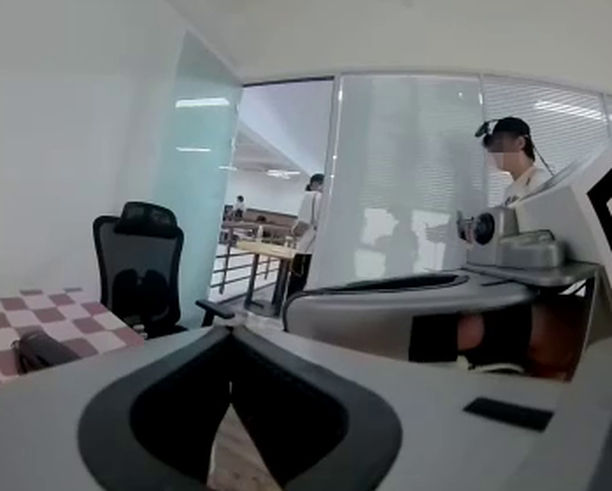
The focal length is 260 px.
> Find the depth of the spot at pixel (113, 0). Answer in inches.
~32.2 in
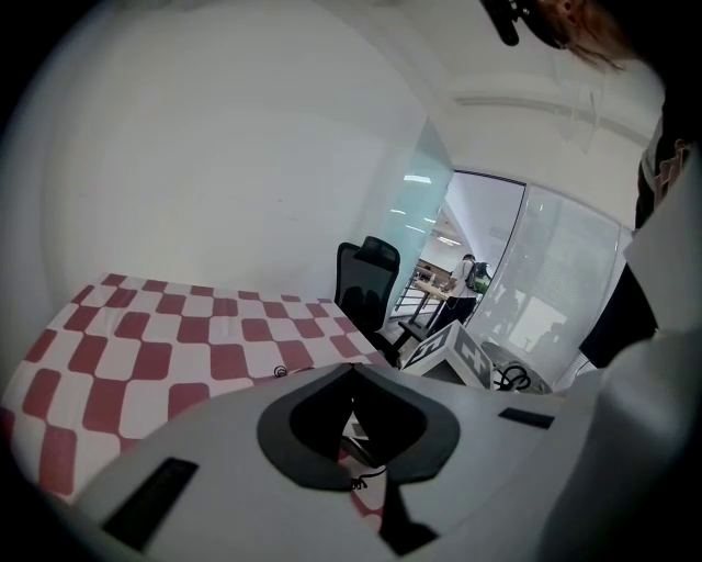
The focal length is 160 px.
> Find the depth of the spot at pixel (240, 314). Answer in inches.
~14.6 in
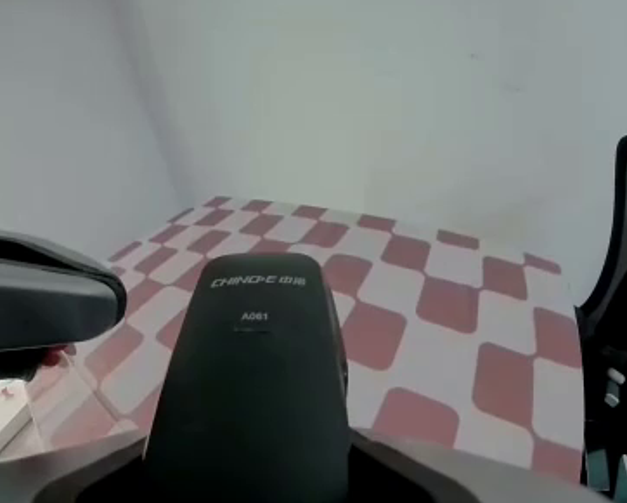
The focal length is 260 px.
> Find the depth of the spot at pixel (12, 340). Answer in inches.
~1.8 in
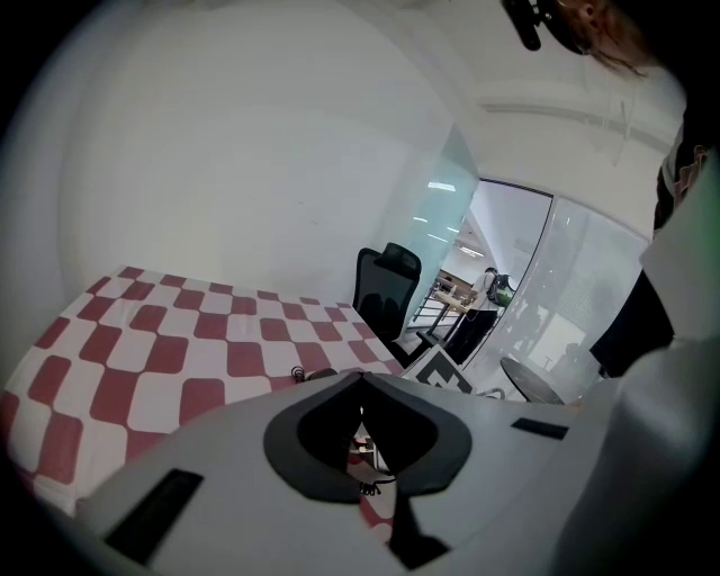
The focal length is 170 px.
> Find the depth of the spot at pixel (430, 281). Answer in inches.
~78.0 in
